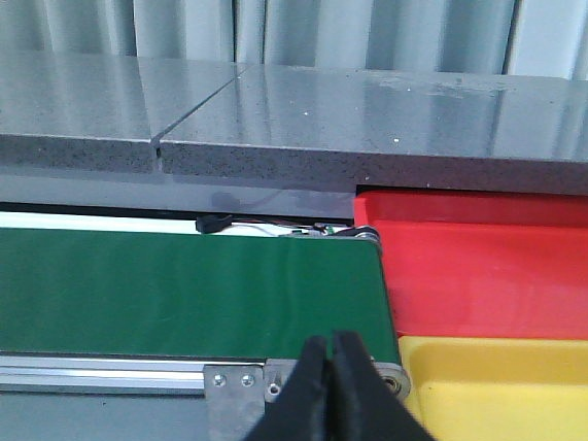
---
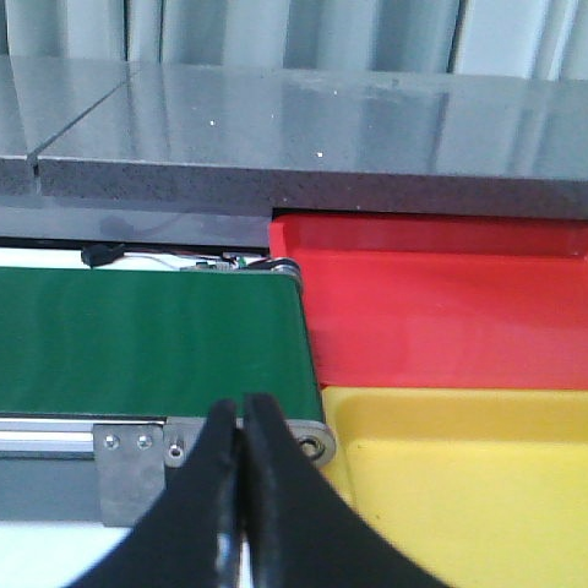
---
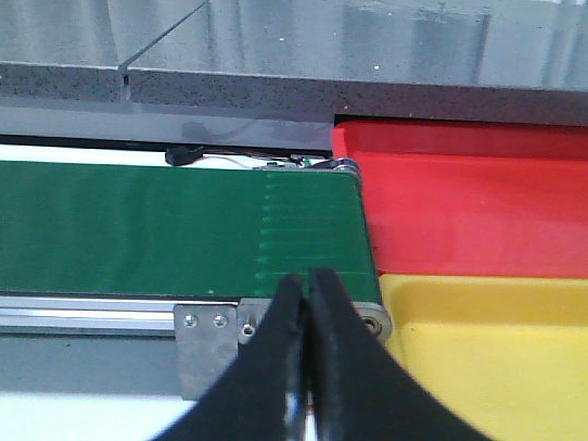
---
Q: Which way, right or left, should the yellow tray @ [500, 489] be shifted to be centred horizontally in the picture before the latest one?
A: left
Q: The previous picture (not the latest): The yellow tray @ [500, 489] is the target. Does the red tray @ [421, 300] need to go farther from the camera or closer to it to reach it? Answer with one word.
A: closer
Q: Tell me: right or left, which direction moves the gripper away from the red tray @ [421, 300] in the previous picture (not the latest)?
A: left
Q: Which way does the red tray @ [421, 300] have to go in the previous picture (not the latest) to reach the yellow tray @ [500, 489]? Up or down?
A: down
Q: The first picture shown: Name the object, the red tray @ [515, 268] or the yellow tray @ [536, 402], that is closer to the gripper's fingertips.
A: yellow tray
